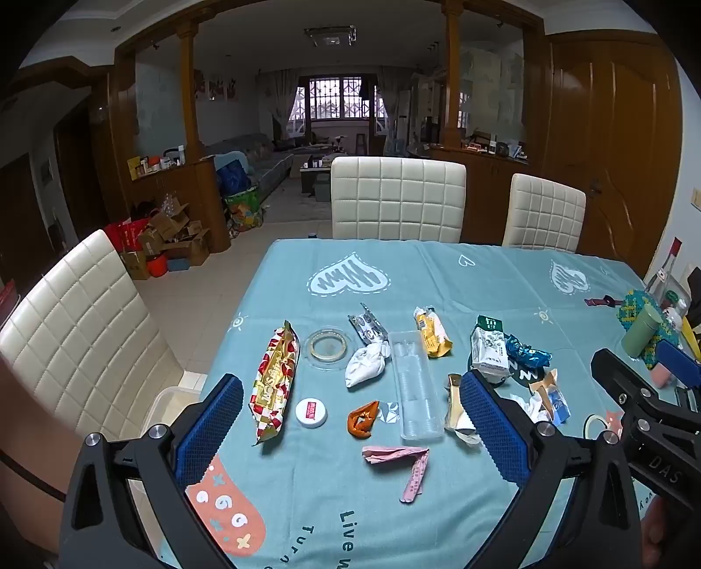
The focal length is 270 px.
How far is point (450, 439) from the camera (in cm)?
28.9
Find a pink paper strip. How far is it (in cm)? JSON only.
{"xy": [417, 475], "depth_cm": 23.7}
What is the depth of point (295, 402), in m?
0.34
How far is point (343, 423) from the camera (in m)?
0.32
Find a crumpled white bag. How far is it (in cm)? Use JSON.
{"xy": [366, 368], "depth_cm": 35.8}
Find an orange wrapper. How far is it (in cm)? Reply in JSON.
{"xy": [362, 418], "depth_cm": 31.8}
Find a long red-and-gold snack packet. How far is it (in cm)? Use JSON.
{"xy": [275, 381], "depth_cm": 34.6}
